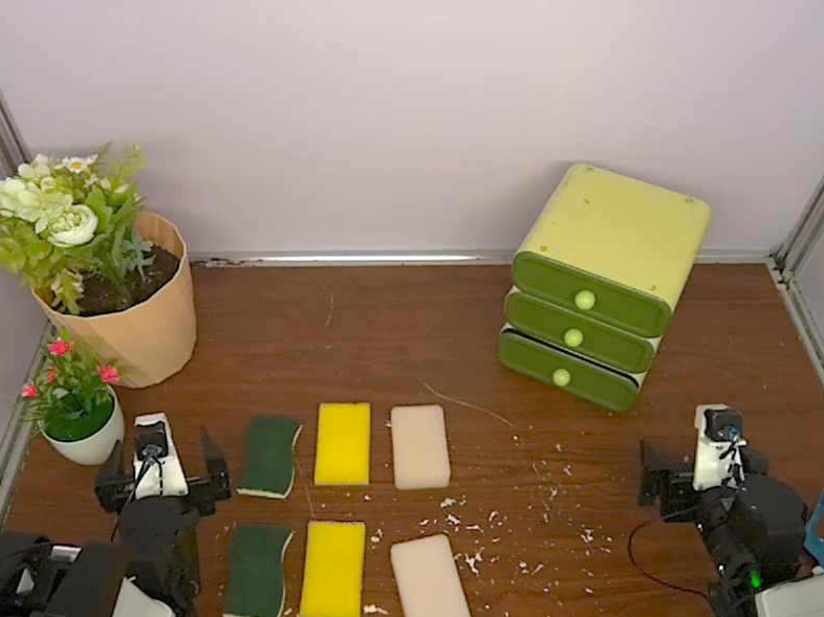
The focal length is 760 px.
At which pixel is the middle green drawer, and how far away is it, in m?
(555, 326), 0.975 m
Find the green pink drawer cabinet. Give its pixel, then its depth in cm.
(598, 276), 91.5 cm
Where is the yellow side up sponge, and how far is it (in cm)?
(344, 432), 101.6 cm
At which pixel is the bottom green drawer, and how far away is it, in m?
(569, 374), 1.031 m
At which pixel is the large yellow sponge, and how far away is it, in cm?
(334, 563), 90.2 cm
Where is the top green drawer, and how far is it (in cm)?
(570, 285), 92.7 cm
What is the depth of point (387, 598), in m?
0.89
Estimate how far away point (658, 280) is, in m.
0.91
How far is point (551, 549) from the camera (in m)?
0.92
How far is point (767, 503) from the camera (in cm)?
71.2
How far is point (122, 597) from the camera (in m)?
0.59
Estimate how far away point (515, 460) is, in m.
1.00
